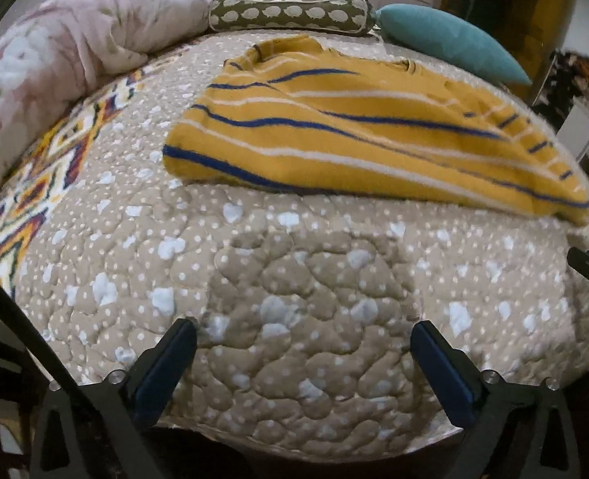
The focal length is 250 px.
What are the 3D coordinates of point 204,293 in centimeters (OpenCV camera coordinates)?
(-4.1, 2.4, 10.8)

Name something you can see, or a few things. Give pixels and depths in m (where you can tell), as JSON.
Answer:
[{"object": "beige dotted quilt", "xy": [298, 294], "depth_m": 0.110}, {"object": "mustard-yellow shirt", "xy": [348, 137], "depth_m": 0.135}, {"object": "dotted olive bolster", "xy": [290, 13]}, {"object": "rolled pink floral duvet", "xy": [59, 54]}, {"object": "patterned diamond blanket", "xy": [38, 178]}, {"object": "teal pillow", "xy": [451, 38]}]

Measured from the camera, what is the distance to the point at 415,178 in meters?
0.135

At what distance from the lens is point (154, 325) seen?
0.329 ft

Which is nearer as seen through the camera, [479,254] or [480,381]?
[480,381]

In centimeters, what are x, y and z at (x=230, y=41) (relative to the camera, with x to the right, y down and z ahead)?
(-13.9, -41.5, 39.9)

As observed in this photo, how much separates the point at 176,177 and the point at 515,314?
0.238 metres

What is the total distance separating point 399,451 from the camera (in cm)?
8.6

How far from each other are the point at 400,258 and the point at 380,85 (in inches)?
4.93

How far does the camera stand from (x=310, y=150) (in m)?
0.134

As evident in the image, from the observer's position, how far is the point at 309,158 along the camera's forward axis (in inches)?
5.23

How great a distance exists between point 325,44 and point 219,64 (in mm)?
229

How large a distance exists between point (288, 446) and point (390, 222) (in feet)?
0.428

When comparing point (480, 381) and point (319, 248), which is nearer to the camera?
point (480, 381)

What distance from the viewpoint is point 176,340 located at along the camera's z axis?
0.085 meters

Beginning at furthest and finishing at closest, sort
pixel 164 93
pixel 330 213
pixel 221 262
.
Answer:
pixel 164 93, pixel 330 213, pixel 221 262

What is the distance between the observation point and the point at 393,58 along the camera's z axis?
14.61 inches

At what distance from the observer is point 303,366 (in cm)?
9.7
